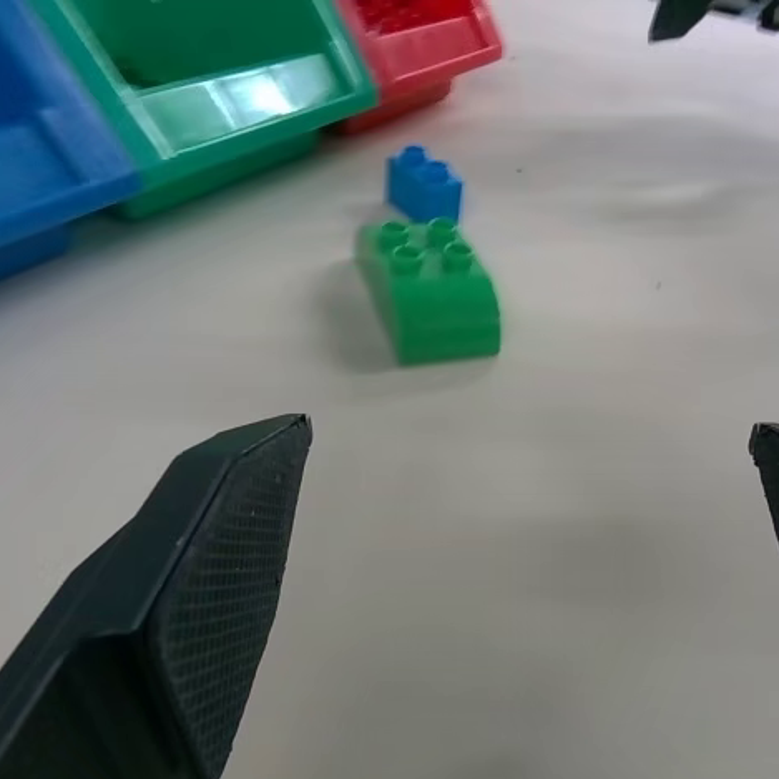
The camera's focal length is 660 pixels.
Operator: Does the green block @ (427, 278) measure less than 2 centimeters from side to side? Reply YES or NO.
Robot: NO
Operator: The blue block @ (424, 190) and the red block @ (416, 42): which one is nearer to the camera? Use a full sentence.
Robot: For the blue block @ (424, 190) versus the red block @ (416, 42), closer to the camera is the blue block.
